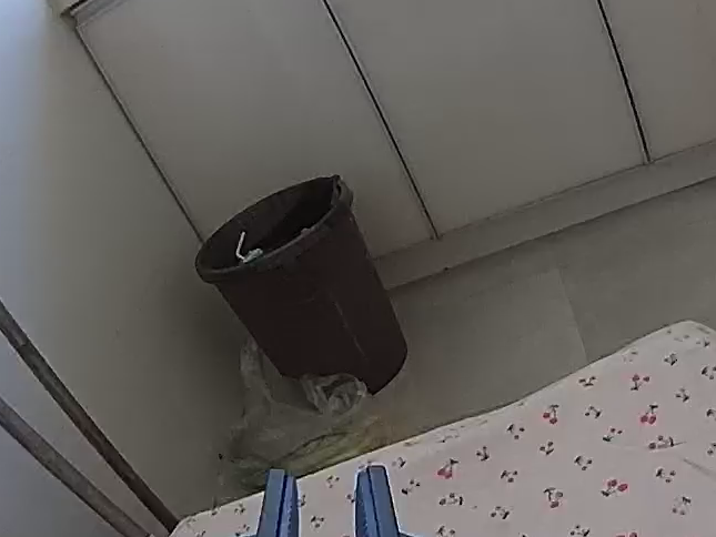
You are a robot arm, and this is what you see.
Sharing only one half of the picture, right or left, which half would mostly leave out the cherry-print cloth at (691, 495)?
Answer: left
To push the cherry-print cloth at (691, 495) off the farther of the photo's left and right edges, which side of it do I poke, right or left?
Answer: right
